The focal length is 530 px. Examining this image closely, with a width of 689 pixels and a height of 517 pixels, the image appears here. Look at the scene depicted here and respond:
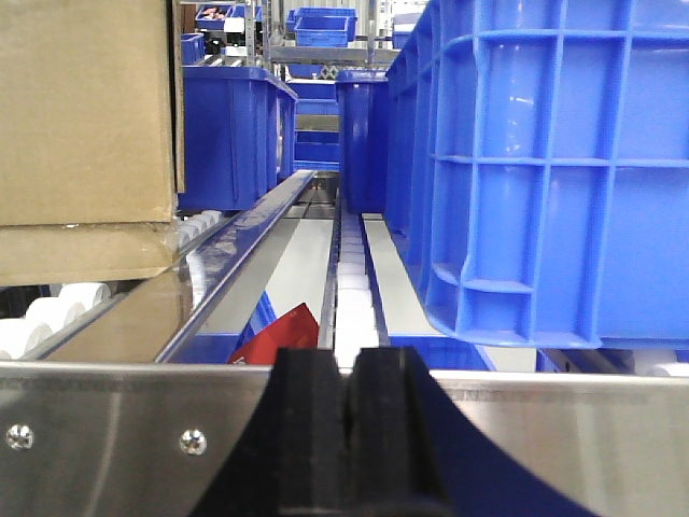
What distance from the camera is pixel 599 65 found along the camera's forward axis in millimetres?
227

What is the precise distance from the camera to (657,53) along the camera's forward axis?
0.741 ft

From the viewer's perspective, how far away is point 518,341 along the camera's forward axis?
9.94 inches

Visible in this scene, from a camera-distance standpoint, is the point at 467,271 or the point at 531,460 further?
the point at 467,271

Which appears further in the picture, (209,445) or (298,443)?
(209,445)

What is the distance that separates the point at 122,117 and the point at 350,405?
0.959 ft

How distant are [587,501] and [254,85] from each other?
572mm

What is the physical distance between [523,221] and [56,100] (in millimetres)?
274

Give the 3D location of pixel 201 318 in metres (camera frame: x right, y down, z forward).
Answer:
(-0.069, 0.038, 0.256)

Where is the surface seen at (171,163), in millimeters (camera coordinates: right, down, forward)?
(-113, -50, 348)

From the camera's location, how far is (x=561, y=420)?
15.2cm

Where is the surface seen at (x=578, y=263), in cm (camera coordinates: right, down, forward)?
(10.8, 1.1, 24.7)

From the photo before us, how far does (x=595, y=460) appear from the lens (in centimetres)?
16.1

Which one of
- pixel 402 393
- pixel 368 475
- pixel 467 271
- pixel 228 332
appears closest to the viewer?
pixel 368 475

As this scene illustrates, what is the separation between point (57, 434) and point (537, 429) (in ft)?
0.47

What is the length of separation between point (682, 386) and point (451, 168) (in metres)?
0.14

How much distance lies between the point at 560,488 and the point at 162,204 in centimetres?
27.6

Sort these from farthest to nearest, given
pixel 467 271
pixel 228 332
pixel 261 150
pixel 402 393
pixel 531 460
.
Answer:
pixel 261 150, pixel 228 332, pixel 467 271, pixel 531 460, pixel 402 393

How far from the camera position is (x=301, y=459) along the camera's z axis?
78 millimetres

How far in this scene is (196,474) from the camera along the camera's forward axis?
0.17m

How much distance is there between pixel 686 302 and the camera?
0.823 feet

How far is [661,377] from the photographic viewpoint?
158 millimetres

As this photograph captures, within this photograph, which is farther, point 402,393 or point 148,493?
point 148,493
